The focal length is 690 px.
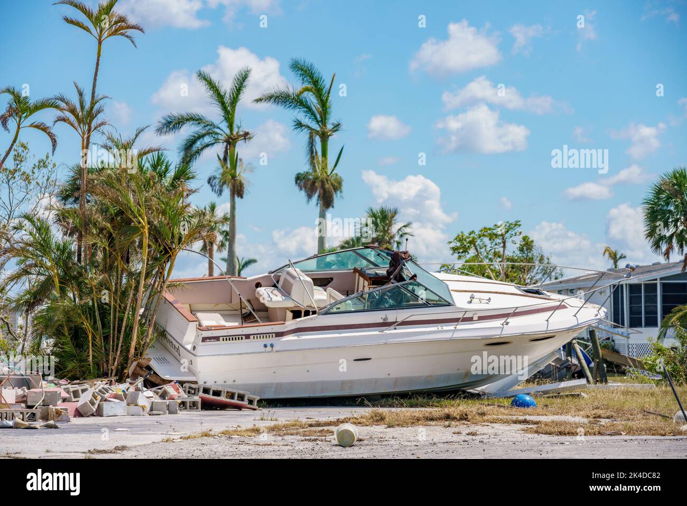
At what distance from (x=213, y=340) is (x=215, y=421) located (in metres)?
3.13

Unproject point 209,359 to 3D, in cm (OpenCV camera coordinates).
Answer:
(-251, 198, 1294)

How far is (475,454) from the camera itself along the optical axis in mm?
6559

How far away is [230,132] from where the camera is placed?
26406 millimetres

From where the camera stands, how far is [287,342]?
1286 centimetres

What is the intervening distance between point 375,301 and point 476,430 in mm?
4809

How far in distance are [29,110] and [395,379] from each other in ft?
33.2

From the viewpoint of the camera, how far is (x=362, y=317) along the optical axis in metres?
12.9

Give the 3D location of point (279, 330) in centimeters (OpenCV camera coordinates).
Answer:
(-119, 144, 1294)

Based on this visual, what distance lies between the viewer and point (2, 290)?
13.2 m

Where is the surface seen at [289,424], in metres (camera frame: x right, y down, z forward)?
(-0.73, 2.31, 9.32)

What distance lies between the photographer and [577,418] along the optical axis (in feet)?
31.7

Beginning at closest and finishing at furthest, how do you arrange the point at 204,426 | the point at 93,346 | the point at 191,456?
the point at 191,456 < the point at 204,426 < the point at 93,346

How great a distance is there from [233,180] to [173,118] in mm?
3476

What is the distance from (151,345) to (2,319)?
5.13 meters

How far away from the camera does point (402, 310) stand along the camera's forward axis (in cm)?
1286

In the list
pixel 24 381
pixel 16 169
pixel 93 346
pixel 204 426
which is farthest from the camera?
pixel 16 169

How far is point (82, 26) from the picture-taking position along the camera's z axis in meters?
15.8

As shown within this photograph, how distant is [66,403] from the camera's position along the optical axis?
35.6ft

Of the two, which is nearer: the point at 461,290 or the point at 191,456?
the point at 191,456

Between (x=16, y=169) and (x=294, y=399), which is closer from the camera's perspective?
(x=294, y=399)

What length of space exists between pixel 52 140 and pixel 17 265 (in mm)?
3850

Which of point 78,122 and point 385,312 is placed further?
point 78,122
